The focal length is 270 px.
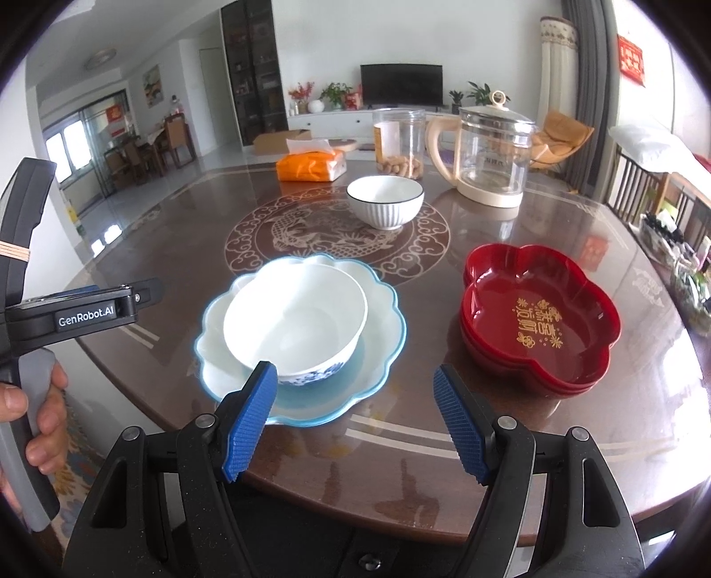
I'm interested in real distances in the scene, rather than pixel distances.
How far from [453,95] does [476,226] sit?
2654 millimetres

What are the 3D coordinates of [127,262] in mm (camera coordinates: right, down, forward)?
(-467, -66, 428)

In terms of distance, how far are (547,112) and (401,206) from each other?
8.723 ft

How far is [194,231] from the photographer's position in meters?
0.472

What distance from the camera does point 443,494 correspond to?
15.1 centimetres

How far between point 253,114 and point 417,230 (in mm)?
3524

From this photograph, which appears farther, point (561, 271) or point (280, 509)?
point (561, 271)

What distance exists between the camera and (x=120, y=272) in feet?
1.324

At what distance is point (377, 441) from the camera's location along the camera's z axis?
188 millimetres

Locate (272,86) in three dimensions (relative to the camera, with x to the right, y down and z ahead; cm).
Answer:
(-94.1, -246.4, 247.9)

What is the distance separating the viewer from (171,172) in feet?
10.763

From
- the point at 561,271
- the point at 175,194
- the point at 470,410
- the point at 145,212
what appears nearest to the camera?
the point at 470,410

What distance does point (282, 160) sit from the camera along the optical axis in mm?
571

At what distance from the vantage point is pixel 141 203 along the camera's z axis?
8.250ft

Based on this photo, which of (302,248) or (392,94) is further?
(392,94)

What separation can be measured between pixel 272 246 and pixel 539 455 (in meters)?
0.397

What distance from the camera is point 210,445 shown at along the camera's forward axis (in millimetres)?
66
